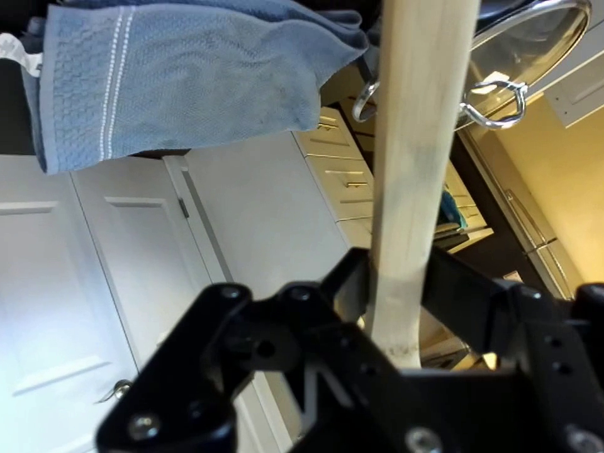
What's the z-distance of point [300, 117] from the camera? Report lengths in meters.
0.631 meters
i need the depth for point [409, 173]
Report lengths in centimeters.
13.1 centimeters
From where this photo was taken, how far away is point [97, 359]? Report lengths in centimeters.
158.3 centimeters
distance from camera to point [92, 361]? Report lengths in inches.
61.9 inches
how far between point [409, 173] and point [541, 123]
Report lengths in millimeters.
4191 millimeters
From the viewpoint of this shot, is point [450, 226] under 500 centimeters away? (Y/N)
Y
